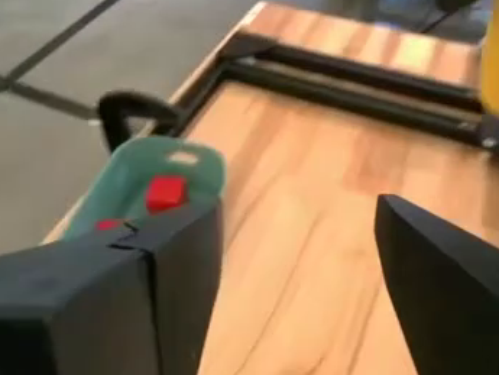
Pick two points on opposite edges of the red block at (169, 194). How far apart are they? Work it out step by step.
Physical span: about 3.5 cm
Edges: (146, 194), (185, 194)
Span in pixels = 185 - 146 = 39 px
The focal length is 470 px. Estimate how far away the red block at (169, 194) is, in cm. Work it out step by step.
Depth = focal length * physical span / span in pixels = 470 * 3.5 / 39 = 42.2 cm
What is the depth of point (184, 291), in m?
0.07
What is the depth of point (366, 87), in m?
0.56
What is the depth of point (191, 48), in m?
2.13
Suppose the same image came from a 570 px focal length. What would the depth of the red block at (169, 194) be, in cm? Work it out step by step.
Depth = focal length * physical span / span in pixels = 570 * 3.5 / 39 = 51.2 cm
